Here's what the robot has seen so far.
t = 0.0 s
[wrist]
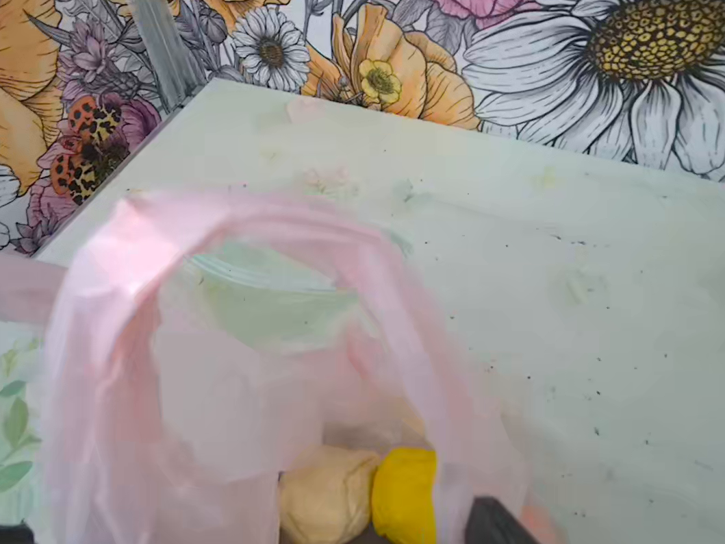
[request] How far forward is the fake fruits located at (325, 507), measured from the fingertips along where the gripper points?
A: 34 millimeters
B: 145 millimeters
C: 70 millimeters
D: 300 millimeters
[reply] B
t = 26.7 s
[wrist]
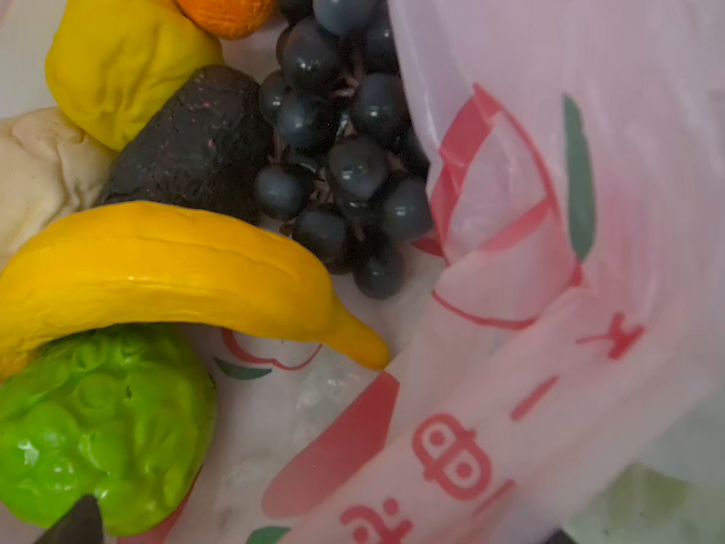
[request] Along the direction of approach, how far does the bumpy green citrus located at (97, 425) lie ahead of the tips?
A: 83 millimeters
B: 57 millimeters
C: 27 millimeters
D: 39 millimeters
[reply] D
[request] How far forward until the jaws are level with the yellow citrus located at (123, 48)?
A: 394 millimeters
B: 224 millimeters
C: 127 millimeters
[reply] C
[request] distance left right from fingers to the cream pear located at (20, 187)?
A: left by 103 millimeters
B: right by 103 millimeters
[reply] A
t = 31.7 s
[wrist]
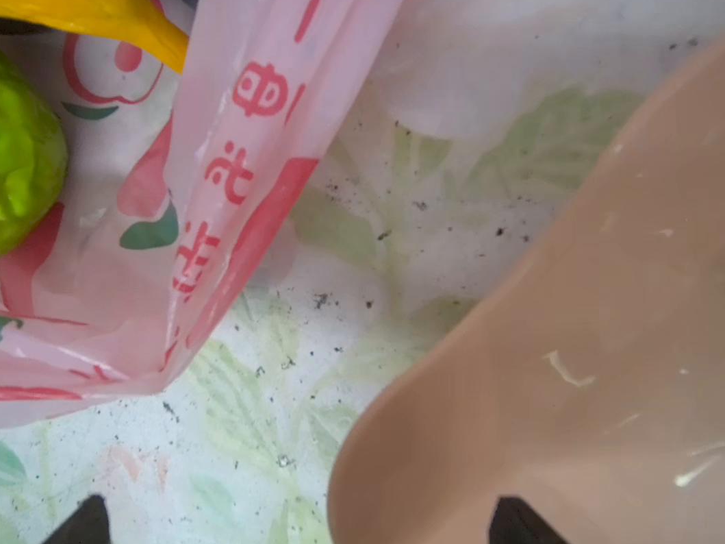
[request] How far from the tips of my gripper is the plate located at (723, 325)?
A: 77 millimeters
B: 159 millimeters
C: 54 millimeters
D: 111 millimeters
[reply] D
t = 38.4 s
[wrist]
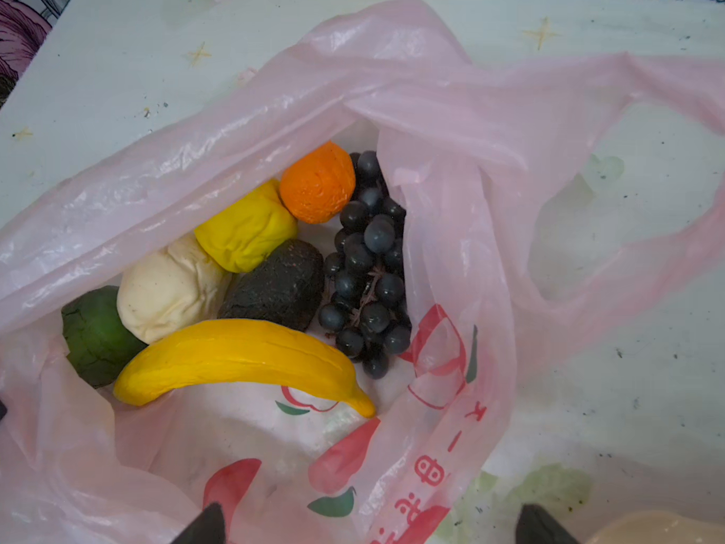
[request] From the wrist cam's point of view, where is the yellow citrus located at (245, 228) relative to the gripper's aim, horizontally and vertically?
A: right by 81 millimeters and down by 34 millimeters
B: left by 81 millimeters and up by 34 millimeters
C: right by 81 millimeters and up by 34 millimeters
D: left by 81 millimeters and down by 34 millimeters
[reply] B
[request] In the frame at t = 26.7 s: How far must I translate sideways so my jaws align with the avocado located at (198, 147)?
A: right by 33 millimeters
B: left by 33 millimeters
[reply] B
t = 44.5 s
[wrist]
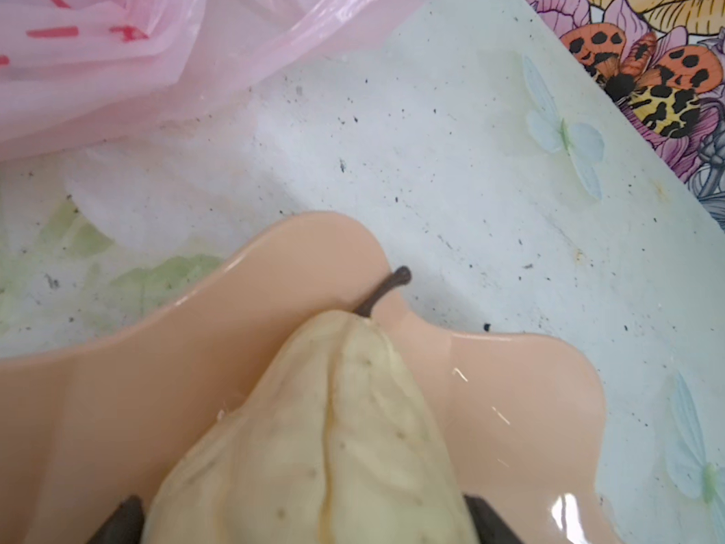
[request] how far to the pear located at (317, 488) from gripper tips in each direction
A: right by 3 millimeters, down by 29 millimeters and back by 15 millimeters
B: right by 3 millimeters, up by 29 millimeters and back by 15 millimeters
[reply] B
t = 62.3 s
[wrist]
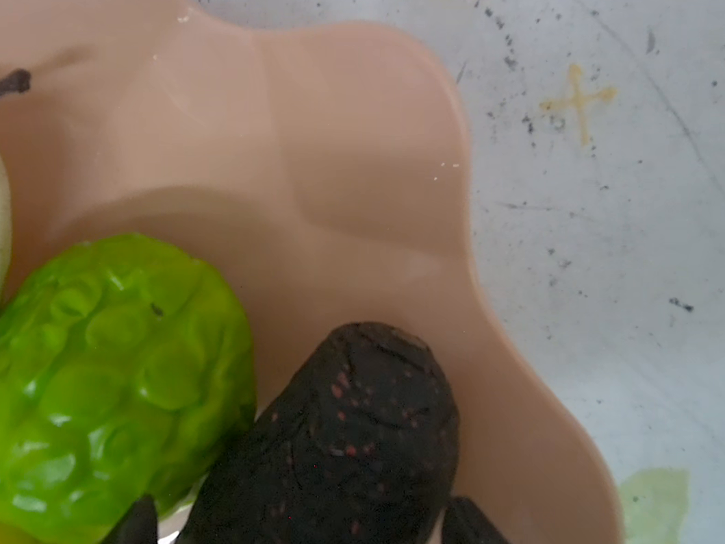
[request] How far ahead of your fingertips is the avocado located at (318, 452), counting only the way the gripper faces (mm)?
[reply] 6 millimeters
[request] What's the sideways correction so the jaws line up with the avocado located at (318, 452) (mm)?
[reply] right by 5 millimeters
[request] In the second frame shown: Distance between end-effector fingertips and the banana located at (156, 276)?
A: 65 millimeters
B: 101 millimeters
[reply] A
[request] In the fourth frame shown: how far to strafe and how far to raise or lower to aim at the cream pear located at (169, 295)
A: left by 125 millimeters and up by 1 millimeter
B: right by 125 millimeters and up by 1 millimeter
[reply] A
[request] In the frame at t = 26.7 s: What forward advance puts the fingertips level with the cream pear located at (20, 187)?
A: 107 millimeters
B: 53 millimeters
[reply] A
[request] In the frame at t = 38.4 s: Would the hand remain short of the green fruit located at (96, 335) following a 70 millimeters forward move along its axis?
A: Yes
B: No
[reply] A
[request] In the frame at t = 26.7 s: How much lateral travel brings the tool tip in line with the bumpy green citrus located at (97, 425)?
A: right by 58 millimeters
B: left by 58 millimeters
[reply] B
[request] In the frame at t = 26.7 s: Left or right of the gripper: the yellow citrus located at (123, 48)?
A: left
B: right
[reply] A
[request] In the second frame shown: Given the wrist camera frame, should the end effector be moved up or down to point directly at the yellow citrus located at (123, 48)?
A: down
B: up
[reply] B
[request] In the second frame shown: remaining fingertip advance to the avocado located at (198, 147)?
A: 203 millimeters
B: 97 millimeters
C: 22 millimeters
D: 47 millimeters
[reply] B
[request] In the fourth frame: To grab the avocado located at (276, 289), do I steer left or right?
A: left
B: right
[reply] A
